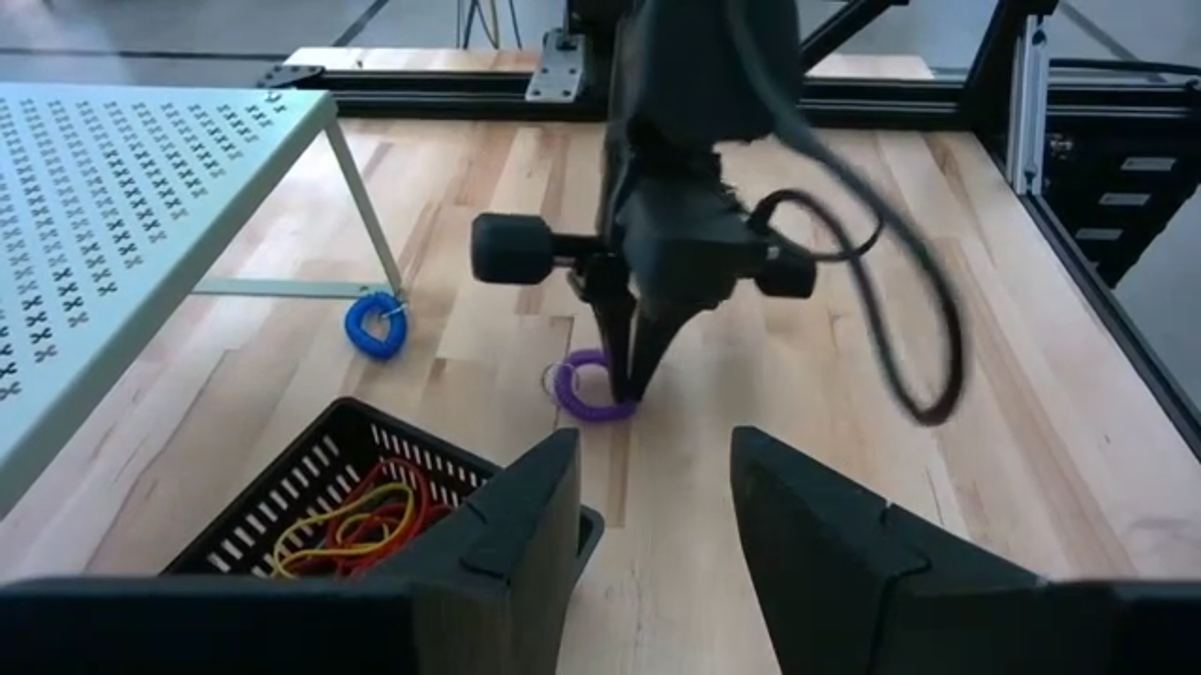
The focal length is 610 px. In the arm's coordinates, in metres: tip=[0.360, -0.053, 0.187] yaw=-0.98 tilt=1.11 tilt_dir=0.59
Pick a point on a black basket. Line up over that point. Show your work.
Black basket: at (357, 437)
Where the gripper would land: below the picture
Error right in the picture ≈ -0.141 m
Error up in the picture ≈ 0.120 m
Picture right, in the arm's axes = (cos(yaw), sin(yaw)) = (cos(-0.98), sin(-0.98)) = (0.557, -0.830)
Picture up, in the arm's axes = (-sin(yaw), cos(yaw)) = (0.830, 0.557)
Move = error right × picture right + error up × picture up = -0.141 × (0.557, -0.830) + 0.120 × (0.830, 0.557) = (0.021, 0.184) m
New position = tip + move = (0.360, -0.053) + (0.021, 0.184) = (0.381, 0.131) m
Length of the move = √(0.021² + 0.184²) = 0.185 m
Already lined up (within 0.02 m)? 0.185 ≥ 0.02, so no
